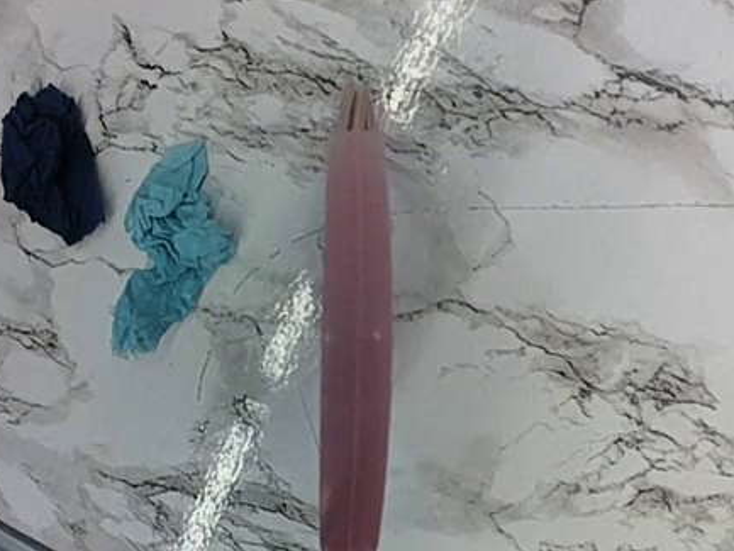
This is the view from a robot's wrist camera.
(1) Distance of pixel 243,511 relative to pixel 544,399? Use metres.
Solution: I get 0.137 metres.
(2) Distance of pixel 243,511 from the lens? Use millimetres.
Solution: About 237 millimetres from the camera.
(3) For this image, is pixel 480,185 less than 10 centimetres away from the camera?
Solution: no
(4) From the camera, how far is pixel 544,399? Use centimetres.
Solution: Looks like 22.2 centimetres.
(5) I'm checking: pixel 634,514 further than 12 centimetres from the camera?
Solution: yes
